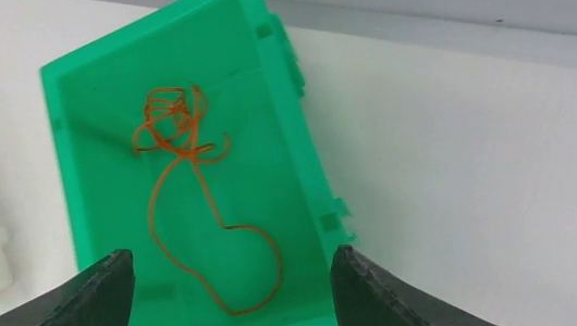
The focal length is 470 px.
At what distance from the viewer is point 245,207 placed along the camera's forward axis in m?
0.274

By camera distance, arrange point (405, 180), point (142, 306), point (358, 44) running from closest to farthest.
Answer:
1. point (142, 306)
2. point (405, 180)
3. point (358, 44)

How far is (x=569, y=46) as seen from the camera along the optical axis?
264mm

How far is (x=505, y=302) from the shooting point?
0.240 m

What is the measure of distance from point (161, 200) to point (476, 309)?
0.610ft

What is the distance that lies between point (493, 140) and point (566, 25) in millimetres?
70

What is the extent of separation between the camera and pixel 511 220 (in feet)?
0.814

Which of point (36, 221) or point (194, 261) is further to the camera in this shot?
point (36, 221)

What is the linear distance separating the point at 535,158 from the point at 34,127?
31.6cm

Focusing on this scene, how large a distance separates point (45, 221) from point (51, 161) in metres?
0.042

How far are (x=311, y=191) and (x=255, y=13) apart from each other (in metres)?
0.085

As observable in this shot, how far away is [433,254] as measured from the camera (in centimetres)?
25.1

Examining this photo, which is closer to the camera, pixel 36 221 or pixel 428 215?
pixel 428 215

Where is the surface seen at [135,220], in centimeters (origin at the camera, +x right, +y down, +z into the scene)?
(-8.9, 3.3, 26.3)

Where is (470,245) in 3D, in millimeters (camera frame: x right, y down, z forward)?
(92, 43, 249)

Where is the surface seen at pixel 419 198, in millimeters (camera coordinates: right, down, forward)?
(69, 19, 259)

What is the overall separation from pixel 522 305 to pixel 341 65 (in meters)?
0.159

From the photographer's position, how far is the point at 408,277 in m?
0.251

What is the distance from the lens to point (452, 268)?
248mm

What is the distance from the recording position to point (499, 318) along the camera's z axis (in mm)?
238

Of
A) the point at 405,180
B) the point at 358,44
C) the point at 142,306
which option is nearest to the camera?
the point at 142,306

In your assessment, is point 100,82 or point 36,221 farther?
point 36,221

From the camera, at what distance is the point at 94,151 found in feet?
0.819
